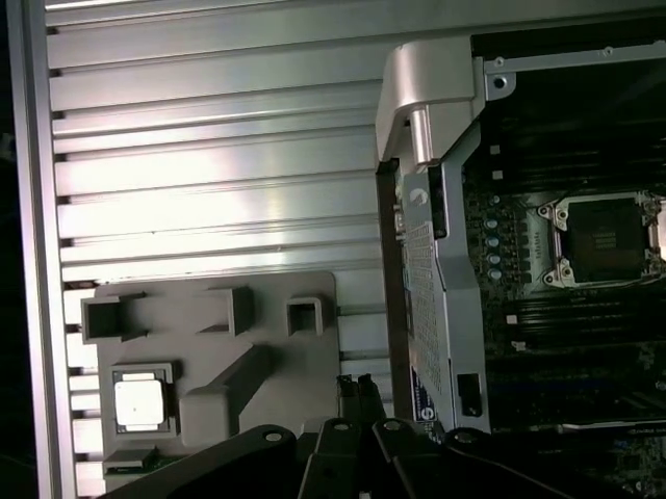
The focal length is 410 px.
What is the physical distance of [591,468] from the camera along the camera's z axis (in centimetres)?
33.1

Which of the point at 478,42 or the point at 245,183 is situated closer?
the point at 478,42

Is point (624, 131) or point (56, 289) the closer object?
point (624, 131)

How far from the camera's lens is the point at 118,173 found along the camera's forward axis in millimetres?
376

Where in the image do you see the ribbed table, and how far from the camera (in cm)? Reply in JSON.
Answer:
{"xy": [209, 125], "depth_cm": 37.1}

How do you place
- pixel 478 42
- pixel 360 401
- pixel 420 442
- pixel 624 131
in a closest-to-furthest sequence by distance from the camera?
1. pixel 420 442
2. pixel 360 401
3. pixel 478 42
4. pixel 624 131

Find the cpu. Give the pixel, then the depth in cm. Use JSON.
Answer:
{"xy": [141, 403], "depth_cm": 35.2}

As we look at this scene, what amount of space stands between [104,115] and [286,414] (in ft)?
1.04

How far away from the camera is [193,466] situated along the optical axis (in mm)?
91

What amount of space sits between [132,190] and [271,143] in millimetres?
135

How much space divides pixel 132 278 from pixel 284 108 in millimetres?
207

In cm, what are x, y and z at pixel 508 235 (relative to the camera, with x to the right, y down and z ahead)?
(14.5, -1.8, 33.6)

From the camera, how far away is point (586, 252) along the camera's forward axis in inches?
13.07

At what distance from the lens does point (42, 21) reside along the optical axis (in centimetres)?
38.2

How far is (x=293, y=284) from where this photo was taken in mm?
361

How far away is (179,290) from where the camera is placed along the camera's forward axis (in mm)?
365

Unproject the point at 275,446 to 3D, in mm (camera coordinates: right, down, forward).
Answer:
(-14, 47, 102)

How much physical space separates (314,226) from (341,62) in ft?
0.48

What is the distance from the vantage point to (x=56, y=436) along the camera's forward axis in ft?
1.25

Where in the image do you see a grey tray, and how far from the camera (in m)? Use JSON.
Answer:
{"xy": [193, 348], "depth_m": 0.364}
